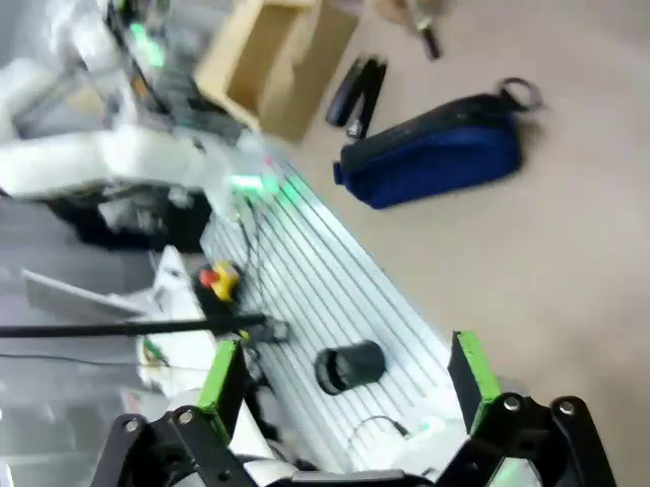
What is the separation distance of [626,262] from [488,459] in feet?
0.976

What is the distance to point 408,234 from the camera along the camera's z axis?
0.437 m

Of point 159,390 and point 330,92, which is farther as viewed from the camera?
point 159,390

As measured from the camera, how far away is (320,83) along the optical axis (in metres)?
0.553

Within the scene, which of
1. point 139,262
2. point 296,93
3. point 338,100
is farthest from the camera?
point 139,262

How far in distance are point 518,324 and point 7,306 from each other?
366.5 cm

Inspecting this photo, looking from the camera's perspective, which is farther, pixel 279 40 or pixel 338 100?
pixel 279 40

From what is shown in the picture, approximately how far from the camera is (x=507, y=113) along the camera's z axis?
28.3 centimetres

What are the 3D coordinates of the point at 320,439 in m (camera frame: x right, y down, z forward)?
(-0.012, 0.402, 0.714)

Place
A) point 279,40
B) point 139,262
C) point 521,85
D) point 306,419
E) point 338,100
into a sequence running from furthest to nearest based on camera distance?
1. point 139,262
2. point 306,419
3. point 279,40
4. point 338,100
5. point 521,85

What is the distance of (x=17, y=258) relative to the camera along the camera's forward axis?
2735 mm

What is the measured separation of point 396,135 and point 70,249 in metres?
4.051

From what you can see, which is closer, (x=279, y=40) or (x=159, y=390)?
(x=279, y=40)

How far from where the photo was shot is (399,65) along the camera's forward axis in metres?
0.453

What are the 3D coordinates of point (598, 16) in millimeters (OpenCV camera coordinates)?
(287, -246, 252)

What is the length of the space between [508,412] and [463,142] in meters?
0.266

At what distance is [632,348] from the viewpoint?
24.3 cm

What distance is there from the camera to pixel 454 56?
0.391m

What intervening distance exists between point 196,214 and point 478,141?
7.665ft

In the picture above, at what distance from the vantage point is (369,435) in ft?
2.014

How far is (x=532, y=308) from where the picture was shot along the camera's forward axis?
322 millimetres

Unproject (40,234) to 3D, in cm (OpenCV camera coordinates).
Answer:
(-303.7, -16.3, 309.8)

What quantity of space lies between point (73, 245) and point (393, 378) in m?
3.945
